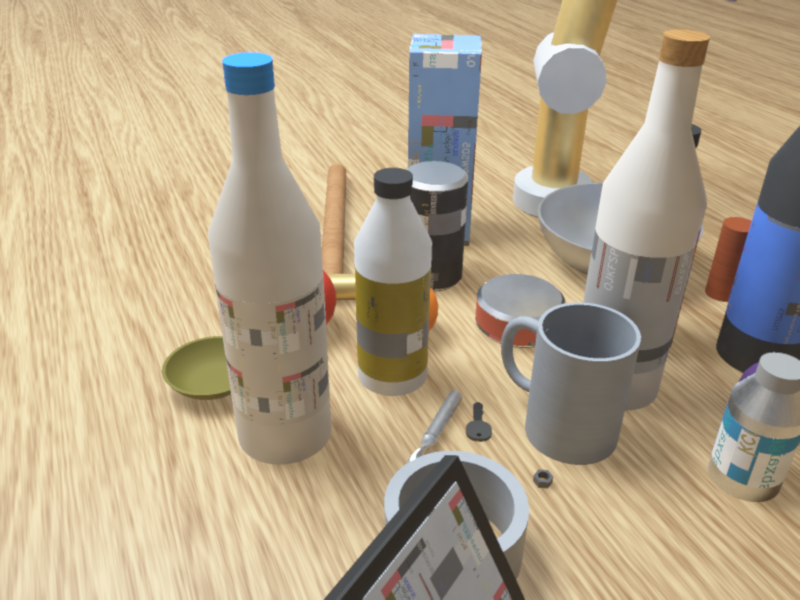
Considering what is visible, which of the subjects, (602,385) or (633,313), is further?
(633,313)

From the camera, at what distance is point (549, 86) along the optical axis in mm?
855

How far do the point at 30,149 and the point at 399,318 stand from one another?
771mm

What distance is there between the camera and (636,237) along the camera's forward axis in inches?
22.10

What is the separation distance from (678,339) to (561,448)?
0.714 feet

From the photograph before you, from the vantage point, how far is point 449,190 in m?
0.736

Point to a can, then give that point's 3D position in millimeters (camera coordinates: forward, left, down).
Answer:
(514, 303), at (721, -108, 3)

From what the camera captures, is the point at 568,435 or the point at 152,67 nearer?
the point at 568,435

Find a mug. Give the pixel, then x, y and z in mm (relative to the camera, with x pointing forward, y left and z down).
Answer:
[575,385], at (554, -127, 62)

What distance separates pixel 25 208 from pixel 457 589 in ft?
2.721

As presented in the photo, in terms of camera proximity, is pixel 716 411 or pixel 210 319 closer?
pixel 716 411

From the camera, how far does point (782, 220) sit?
0.613 meters

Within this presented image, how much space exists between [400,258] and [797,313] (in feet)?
1.124

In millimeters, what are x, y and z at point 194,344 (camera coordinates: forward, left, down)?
(688, 185, 40)

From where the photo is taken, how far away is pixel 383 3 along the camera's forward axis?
1.927m

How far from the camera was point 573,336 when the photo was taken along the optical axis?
2.018ft

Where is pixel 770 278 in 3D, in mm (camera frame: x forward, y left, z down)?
(638, -310, -18)

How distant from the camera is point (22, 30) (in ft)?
5.508

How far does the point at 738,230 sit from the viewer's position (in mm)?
747
